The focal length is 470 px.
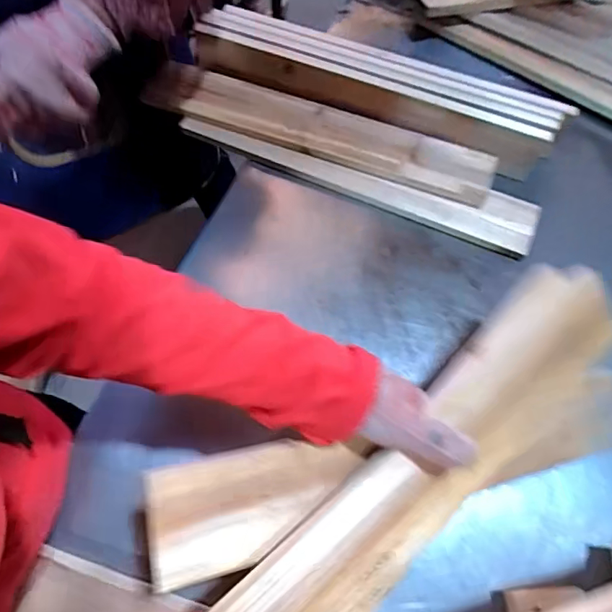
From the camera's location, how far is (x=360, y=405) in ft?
1.05

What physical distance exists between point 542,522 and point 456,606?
0.407 ft

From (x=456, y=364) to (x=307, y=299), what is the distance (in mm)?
229

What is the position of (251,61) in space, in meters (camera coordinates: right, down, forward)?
(-0.078, -0.349, 0.669)

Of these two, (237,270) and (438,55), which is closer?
(237,270)

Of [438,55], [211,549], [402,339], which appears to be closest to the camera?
[211,549]

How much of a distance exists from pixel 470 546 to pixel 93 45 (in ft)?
2.03

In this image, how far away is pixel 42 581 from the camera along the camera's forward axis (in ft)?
1.38

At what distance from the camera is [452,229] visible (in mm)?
602

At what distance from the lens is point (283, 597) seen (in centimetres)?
31.3

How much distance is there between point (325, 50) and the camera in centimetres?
63.1

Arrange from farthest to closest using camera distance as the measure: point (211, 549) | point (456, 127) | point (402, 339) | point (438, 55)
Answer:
point (438, 55)
point (456, 127)
point (402, 339)
point (211, 549)

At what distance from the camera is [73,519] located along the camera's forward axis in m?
0.46

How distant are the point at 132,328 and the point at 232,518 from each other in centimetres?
15.2

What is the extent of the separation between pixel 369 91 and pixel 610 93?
1.173ft

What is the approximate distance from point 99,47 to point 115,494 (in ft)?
1.47

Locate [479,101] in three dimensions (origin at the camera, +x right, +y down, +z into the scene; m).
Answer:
(0.225, -0.265, 0.606)

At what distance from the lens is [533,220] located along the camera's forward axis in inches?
23.61

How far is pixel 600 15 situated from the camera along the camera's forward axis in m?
0.72

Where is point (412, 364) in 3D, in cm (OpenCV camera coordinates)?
(12.4, 6.8, 54.5)

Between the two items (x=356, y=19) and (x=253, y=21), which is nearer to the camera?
(x=253, y=21)

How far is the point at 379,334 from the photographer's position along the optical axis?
1.843ft

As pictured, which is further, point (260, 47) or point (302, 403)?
point (260, 47)
